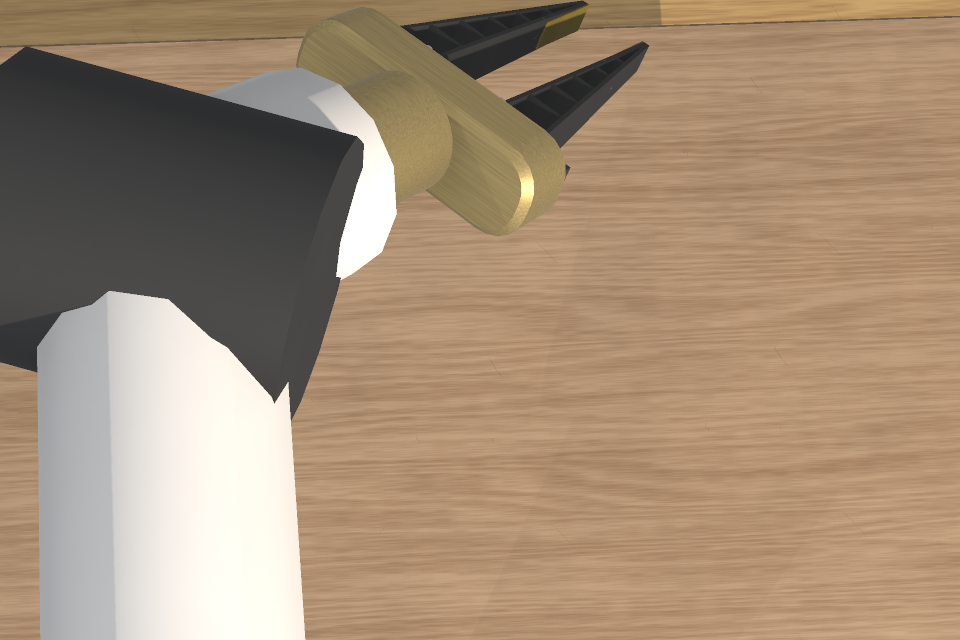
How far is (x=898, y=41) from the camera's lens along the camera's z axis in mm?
1043

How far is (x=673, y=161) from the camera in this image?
40.21 inches

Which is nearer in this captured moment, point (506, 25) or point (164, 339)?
point (164, 339)

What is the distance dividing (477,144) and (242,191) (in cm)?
13.7

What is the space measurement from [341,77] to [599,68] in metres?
0.111

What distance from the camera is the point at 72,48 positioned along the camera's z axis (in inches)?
40.33

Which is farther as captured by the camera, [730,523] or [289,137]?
[730,523]

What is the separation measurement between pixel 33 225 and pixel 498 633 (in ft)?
1.831

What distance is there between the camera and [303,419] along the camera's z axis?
979 mm

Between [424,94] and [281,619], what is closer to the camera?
[281,619]

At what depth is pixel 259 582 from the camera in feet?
1.434

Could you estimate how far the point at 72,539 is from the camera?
435 mm

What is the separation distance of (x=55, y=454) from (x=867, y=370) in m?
0.644

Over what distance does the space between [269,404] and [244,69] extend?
0.597 m

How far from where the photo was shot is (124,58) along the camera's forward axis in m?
1.024

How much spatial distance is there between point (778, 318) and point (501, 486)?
0.627 feet

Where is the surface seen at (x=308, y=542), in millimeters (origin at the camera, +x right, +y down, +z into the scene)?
(-97, 126, 963)

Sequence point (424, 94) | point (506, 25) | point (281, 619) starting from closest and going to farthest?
point (281, 619) < point (424, 94) < point (506, 25)

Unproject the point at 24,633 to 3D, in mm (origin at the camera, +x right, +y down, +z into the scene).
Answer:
(-253, 174, 947)

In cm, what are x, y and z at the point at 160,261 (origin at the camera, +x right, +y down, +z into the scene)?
(-8.4, -1.5, 45.0)

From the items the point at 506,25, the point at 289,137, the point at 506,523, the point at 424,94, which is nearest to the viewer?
the point at 289,137

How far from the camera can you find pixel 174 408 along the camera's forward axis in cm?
44.1

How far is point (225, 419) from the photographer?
44.6 centimetres
